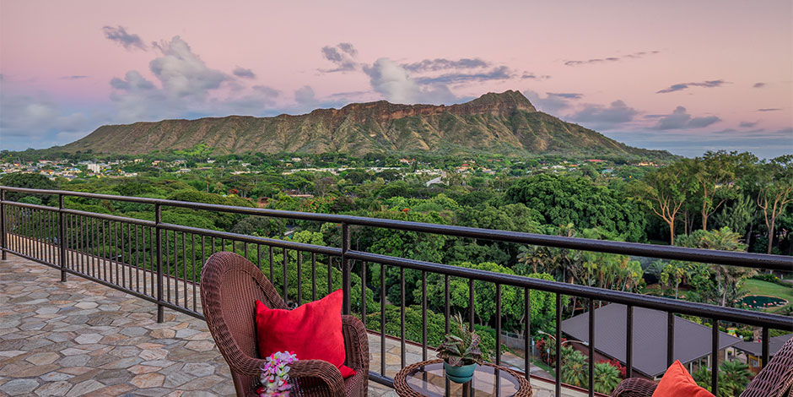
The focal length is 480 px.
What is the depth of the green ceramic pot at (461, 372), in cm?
176.6
